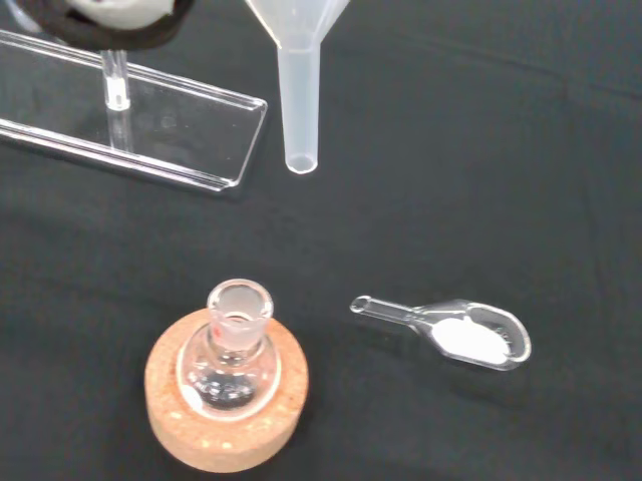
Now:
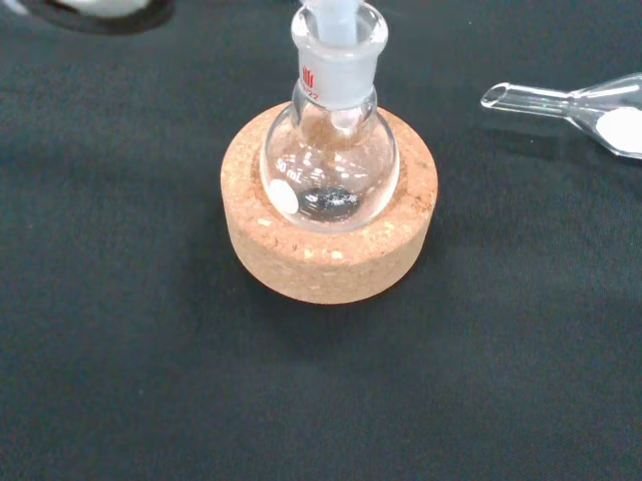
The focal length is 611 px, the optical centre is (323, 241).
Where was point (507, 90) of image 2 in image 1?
[368, 302]
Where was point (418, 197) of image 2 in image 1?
[291, 398]
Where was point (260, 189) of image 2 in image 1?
[175, 384]
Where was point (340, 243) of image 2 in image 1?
[230, 435]
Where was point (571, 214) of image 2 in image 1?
[407, 402]
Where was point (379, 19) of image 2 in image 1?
[266, 304]
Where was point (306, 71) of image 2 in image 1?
[215, 328]
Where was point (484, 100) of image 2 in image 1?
[352, 306]
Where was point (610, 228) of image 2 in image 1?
[433, 416]
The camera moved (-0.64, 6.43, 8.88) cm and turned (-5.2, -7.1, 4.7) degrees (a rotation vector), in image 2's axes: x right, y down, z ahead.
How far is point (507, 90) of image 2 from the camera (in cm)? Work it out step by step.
Match in image 1: (368, 302)
Lens distortion: small
Without the rotation = (368, 302) rotated by (5.2, 7.1, -4.7) degrees = (447, 240)
Disparity in y = 240 - 90 = 150 px
Pixels from centre = 240 - 241 = -1 px
Depth = (focal length × move down - pixels from centre × move ahead) / disparity = (611 × 6.43 - (-1) × 8.88) / 150 = (3928.73 - (-8.88)) / 150 = 3937.61 / 150 = 26.3 cm
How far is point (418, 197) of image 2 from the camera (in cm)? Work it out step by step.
Match in image 1: (291, 398)
Lens distortion: small
Without the rotation = (291, 398) rotated by (5.2, 7.1, -4.7) degrees = (377, 339)
Disparity in y = 339 - 197 = 142 px
Pixels from centre = 339 - 241 = 98 px
Depth = (focal length × move down - pixels from centre × move ahead) / disparity = (611 × 6.43 - 98 × 8.88) / 142 = (3928.73 - 870.24) / 142 = 3058.49 / 142 = 21.5 cm
